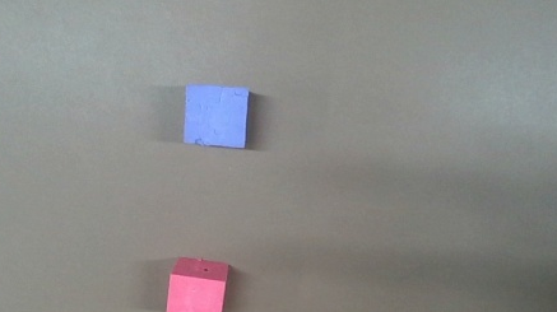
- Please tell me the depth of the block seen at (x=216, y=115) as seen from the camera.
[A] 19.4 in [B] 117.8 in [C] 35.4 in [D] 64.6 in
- A
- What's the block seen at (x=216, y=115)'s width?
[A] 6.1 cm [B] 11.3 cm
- A
